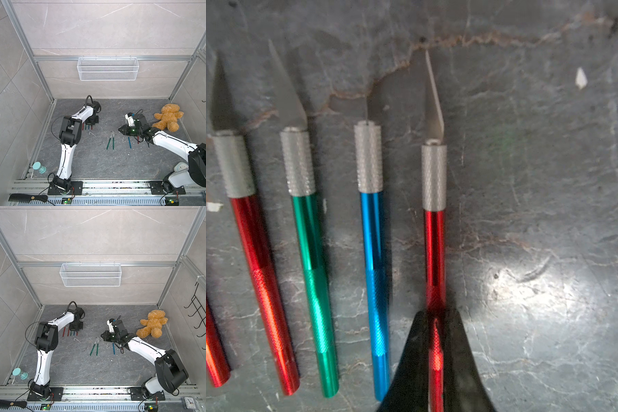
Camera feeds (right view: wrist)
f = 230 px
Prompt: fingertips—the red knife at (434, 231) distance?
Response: My estimate: 42 mm.

